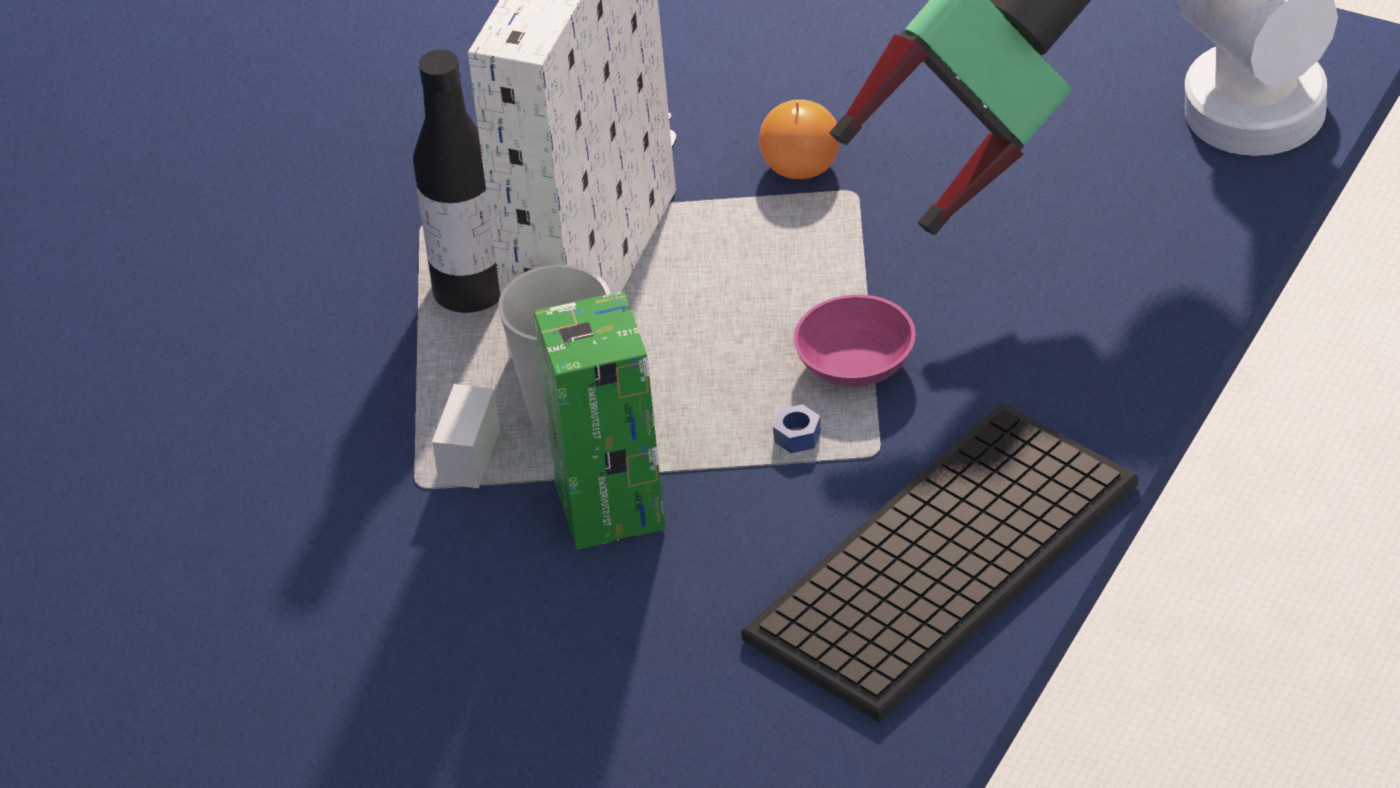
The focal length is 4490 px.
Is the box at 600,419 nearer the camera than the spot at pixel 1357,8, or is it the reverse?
The box at 600,419, I think.
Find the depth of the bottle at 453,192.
About 344 centimeters.
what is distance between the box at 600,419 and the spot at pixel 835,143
That's roughly 45 centimeters.
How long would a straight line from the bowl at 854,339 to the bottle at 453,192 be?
Straight line: 33 centimeters.
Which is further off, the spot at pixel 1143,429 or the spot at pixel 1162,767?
My answer is the spot at pixel 1162,767.
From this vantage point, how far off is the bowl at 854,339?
I'd estimate 347 centimeters.
